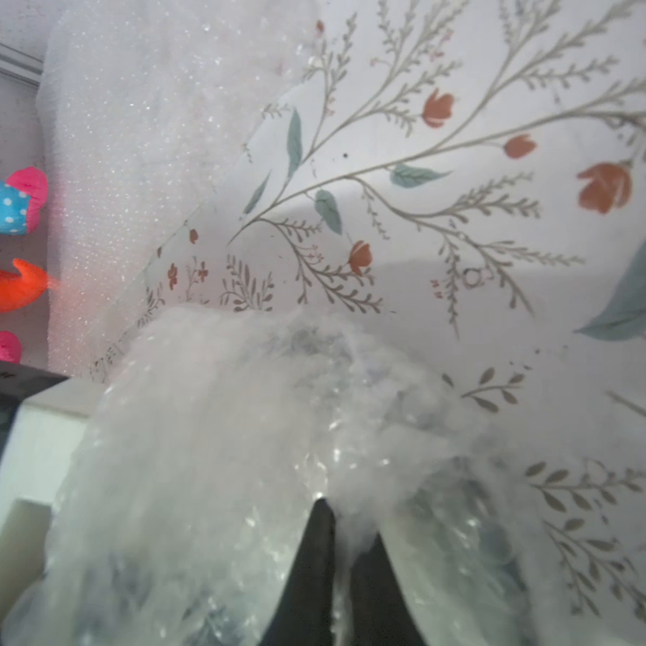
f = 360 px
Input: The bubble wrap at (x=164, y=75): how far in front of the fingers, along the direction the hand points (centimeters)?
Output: 24.5 cm.
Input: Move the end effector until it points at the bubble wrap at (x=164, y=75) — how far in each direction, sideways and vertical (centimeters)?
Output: Left by 13.2 cm, then up by 11.7 cm.
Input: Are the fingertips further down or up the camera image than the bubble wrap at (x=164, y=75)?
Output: Down.
